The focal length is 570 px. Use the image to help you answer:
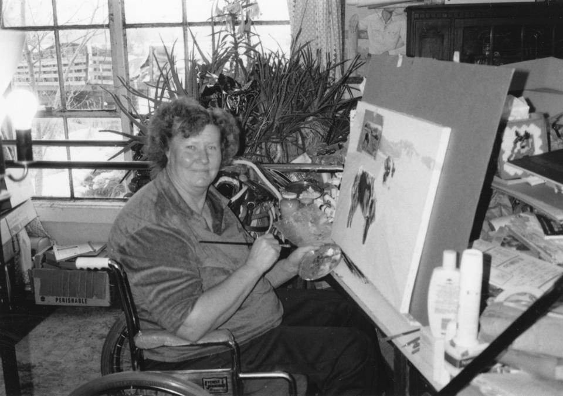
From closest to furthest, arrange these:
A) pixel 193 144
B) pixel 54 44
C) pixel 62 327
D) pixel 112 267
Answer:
pixel 112 267
pixel 193 144
pixel 62 327
pixel 54 44

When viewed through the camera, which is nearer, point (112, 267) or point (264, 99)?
point (112, 267)

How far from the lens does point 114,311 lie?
304 cm

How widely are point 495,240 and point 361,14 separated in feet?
7.14

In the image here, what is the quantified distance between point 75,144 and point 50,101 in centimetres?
151

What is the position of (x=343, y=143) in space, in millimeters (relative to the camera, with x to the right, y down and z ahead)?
(262, -228, 2393)

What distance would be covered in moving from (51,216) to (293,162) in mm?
1900

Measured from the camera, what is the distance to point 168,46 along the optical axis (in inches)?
141

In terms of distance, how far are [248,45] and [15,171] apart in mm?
1326

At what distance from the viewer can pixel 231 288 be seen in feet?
4.65

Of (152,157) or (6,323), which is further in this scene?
(6,323)

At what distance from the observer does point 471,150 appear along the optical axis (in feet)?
3.52

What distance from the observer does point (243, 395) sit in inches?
56.2

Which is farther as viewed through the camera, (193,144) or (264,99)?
(264,99)

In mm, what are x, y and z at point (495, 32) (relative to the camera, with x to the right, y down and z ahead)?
(1114, -863, 2967)

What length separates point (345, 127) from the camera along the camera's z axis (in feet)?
8.64

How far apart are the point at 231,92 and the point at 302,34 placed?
101 centimetres

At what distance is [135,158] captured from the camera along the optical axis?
271cm

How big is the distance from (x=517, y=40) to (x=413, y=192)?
2.15 metres

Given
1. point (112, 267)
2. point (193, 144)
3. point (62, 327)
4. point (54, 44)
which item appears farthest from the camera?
point (54, 44)

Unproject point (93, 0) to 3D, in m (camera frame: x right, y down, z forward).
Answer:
(-1.16, -1.21, 3.50)

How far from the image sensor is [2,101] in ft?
4.03

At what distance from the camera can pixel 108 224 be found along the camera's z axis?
11.4ft
